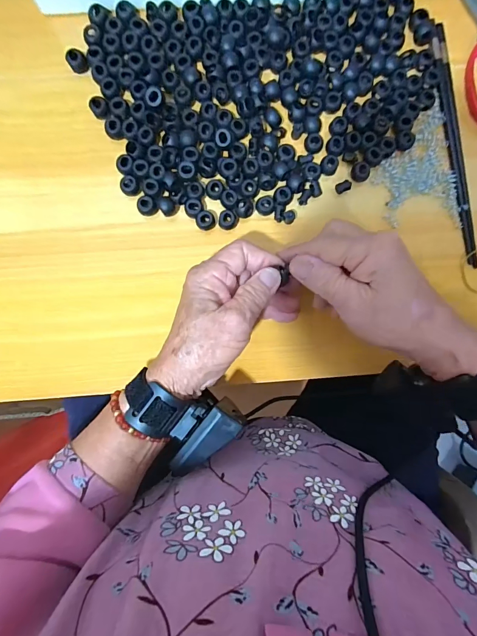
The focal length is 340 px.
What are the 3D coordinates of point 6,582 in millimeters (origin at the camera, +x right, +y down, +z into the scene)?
(-138, 158, 194)

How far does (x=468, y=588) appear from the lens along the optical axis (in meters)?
0.196

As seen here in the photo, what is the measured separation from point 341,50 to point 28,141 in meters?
0.307

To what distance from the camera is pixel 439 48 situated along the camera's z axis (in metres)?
0.343

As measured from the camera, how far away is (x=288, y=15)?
33.5 centimetres

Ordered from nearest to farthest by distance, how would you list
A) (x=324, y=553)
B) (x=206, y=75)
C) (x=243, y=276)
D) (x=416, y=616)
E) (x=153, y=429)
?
(x=416, y=616) → (x=324, y=553) → (x=153, y=429) → (x=243, y=276) → (x=206, y=75)

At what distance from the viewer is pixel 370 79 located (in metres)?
0.333

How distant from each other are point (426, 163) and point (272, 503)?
1.129 feet

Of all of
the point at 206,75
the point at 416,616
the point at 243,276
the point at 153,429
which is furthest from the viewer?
the point at 206,75

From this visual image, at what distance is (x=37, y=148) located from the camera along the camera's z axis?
1.106ft

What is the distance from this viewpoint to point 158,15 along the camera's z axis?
333 millimetres

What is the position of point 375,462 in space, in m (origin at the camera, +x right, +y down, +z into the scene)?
(0.148, 0.156, 0.349)

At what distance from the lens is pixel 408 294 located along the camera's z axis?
0.223m

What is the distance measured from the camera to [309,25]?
13.04 inches

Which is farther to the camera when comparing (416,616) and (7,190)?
(7,190)

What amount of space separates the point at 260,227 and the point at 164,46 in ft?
0.601

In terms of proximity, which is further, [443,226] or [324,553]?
[443,226]

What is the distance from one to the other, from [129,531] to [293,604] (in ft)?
0.447

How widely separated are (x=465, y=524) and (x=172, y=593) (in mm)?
339

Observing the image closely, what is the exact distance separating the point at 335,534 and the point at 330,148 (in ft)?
1.088

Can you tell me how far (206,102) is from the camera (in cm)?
33.0

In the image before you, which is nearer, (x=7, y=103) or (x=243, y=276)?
(x=243, y=276)

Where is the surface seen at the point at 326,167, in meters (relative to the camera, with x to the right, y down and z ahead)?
(0.084, -0.142, 0.332)
